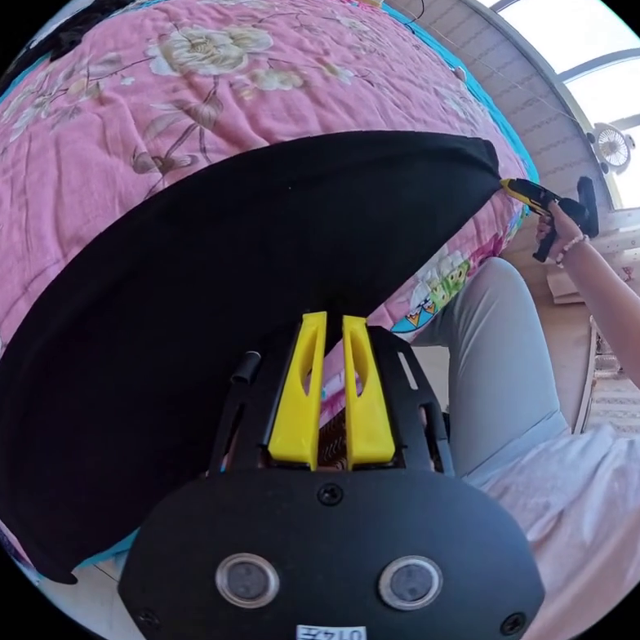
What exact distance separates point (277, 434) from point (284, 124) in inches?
10.85

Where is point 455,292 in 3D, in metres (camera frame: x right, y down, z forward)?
(0.219, -0.044, 0.332)

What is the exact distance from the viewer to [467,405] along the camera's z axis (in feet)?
1.083

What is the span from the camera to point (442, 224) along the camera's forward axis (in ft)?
0.842

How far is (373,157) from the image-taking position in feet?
0.725

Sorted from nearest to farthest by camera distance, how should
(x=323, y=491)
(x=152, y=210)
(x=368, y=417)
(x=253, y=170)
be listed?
(x=323, y=491) → (x=368, y=417) → (x=152, y=210) → (x=253, y=170)

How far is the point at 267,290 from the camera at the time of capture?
175mm

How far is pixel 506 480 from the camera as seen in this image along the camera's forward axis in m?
0.201

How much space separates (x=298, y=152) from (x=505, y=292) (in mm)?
425

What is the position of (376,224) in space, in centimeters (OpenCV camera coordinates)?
(5.7, -9.8, 21.8)

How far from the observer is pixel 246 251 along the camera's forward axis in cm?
17.0

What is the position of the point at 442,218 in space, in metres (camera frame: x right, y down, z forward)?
(0.158, -0.133, 0.256)

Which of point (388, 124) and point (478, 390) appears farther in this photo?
point (478, 390)

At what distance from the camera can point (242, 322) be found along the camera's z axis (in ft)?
0.552

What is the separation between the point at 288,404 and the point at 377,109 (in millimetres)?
382

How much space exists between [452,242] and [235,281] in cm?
29.1

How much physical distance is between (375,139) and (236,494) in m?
0.331

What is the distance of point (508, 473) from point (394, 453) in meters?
0.329

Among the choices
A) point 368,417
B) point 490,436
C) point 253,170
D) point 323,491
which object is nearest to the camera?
point 323,491

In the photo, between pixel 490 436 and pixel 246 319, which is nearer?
pixel 246 319

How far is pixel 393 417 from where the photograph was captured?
0.071 m

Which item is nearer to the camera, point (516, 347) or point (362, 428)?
point (362, 428)

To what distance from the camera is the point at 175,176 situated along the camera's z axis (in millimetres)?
155
